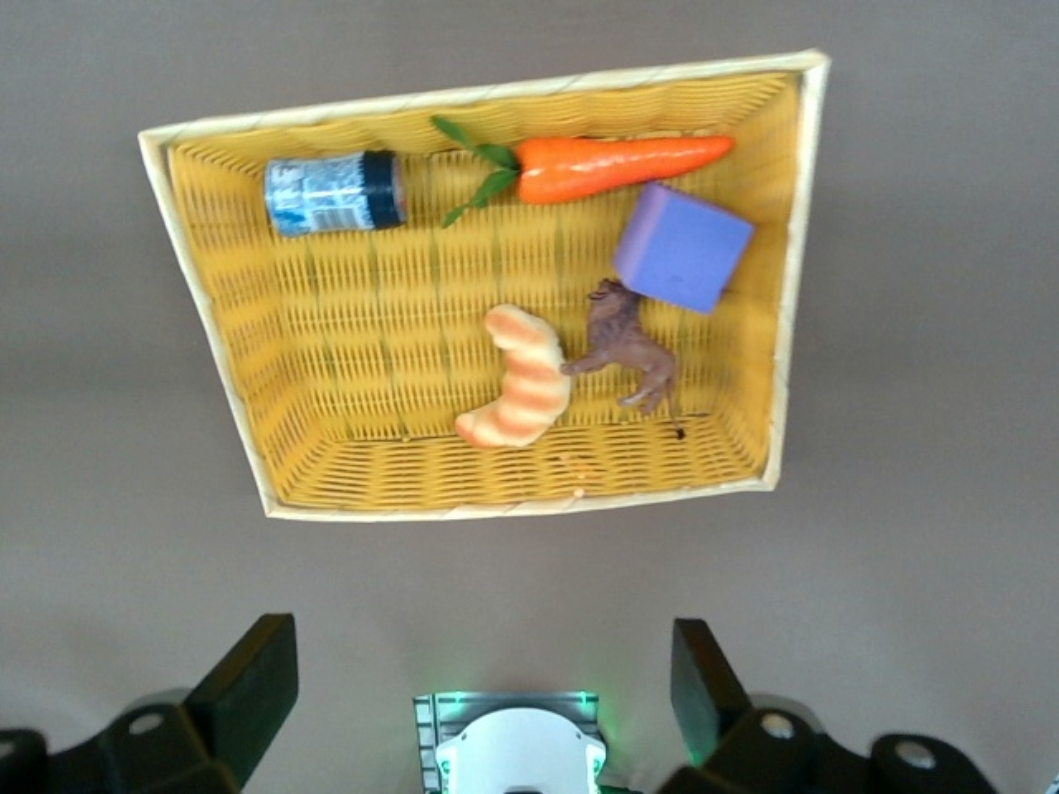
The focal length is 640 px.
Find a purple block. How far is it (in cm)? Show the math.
Position in the image: (682, 247)
Opposite edges: (626, 227), (732, 273)
Apparent size = √((732 - 626)² + (273 - 227)²) = 116 px
Physical size ≈ 7.8 cm
Distance = focal length × physical size / apparent size = 640 × 7.8 / 116 = 43.0 cm
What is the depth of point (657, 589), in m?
0.607
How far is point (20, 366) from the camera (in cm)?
48.9
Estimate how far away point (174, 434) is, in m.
0.519
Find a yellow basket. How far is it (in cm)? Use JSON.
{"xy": [351, 343], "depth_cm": 48.4}
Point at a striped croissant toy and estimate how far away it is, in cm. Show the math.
Position in the image: (535, 389)
Opposite edges: (503, 445), (539, 317)
Apparent size = √((539 - 503)² + (445 - 317)²) = 133 px
Physical size ≈ 10.1 cm
Distance = focal length × physical size / apparent size = 640 × 10.1 / 133 = 48.6 cm
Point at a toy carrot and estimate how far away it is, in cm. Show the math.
Position in the image: (556, 169)
Opposite edges: (495, 165), (730, 138)
Apparent size = √((730 - 495)² + (165 - 138)²) = 237 px
Physical size ≈ 15.3 cm
Distance = focal length × physical size / apparent size = 640 × 15.3 / 237 = 41.3 cm
